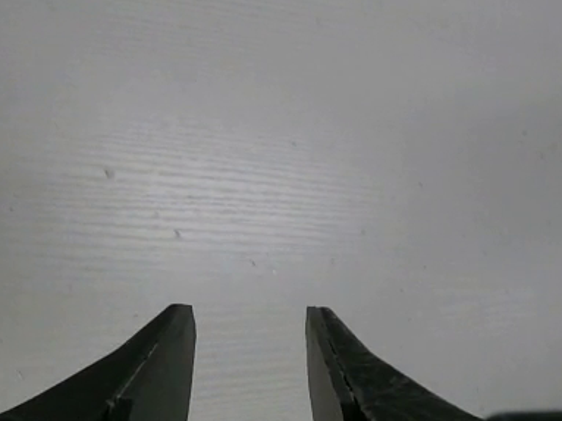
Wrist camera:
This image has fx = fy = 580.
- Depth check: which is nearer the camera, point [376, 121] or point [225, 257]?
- point [225, 257]
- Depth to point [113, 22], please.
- approx. 27.6 cm
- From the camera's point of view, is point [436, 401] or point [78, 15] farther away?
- point [78, 15]
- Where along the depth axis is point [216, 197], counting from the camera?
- approx. 27.7 cm
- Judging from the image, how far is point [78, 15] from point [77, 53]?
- approx. 1.9 cm
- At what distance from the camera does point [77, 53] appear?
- approx. 26.5 cm
